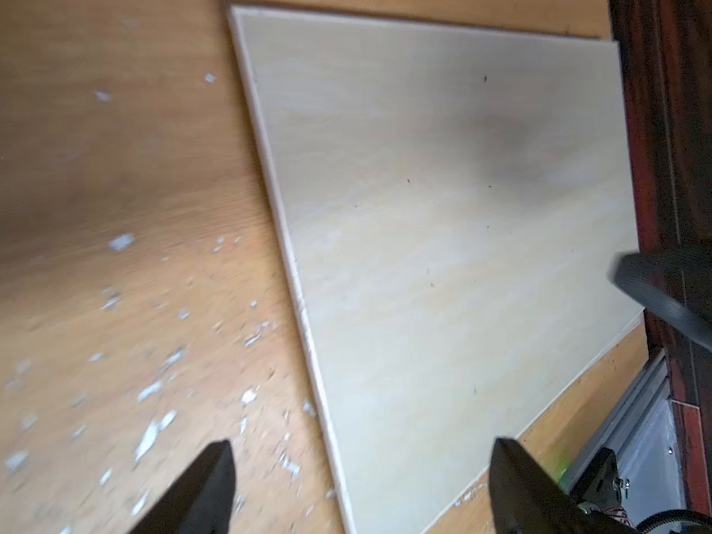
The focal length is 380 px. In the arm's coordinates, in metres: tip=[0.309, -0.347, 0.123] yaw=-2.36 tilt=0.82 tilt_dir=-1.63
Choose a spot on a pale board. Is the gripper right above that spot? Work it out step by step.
Pale board: at (442, 142)
Where the gripper would land: (207, 364)
Offset right in the image ≈ 0.159 m
Offset up in the image ≈ 0.124 m
Image right, in the arm's axes = (cos(yaw), sin(yaw)) = (cos(-2.36), sin(-2.36)) = (-0.710, -0.704)
Image up, in the arm's axes = (-sin(yaw), cos(yaw)) = (0.704, -0.710)
Move = offset right × image right + offset up × image up = 0.159 × (-0.710, -0.704) + 0.124 × (0.704, -0.710) = (-0.026, -0.200) m
Target = tip + move = (0.309, -0.347) + (-0.026, -0.200) = (0.283, -0.547) m
Length of the move = √((-0.026)² + (-0.200)²) = 0.202 m
Lined up (within 0.02 m)? 0.202 ≥ 0.02, so no
